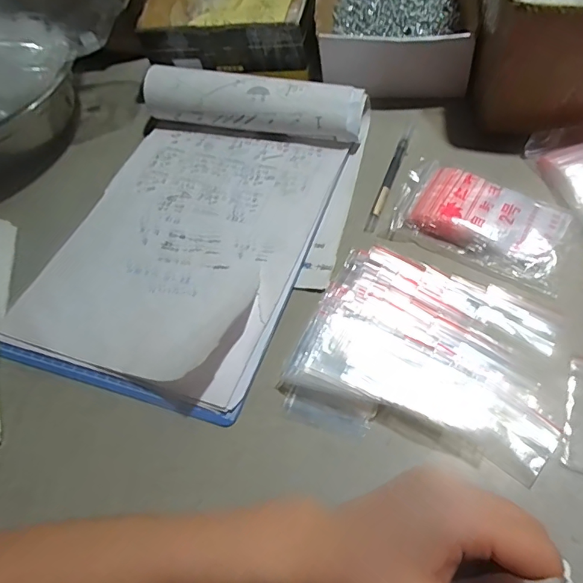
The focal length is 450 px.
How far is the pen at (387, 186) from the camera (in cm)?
43.2
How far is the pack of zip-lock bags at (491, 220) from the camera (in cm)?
39.0
